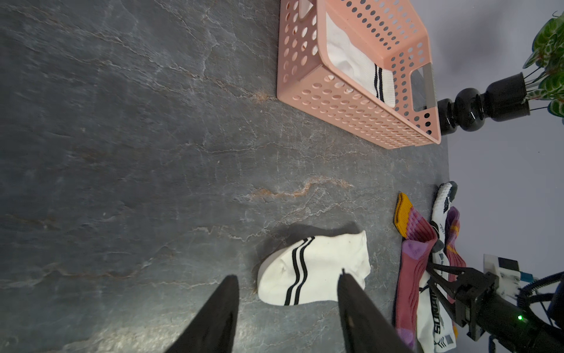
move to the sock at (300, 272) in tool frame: 0.018 m right, then 0.099 m down, then 0.085 m forward
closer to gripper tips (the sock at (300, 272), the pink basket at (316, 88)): the sock
